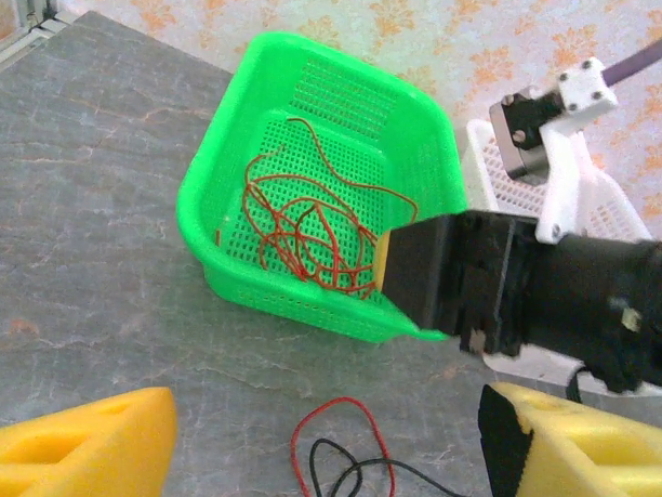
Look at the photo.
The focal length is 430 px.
1. how far away is the table near (88, 259) from the camera in this shot
No need to be exact.
0.36 m.
2. how far away is the surface at (87, 4) from the camera in this shot
No need to be exact.
0.55 m.
3. how far away is the surface at (299, 395) from the camera in this shot
No need to be exact.
0.36 m.
4. how far away is the surface at (587, 434) from the camera in this shot
No need to be exact.
0.07 m.
